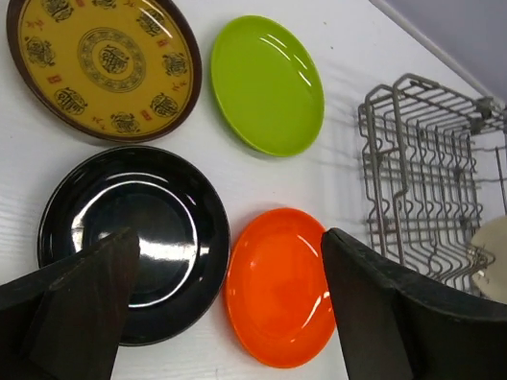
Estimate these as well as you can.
**Could the gripper sweep through the whole right half of the photo and hit the part of the black plate at pixel column 157, row 209?**
No

**If this photo were printed and then turned round through a full circle, which side would the black plate at pixel column 157, row 209 be on, left or right?**
Left

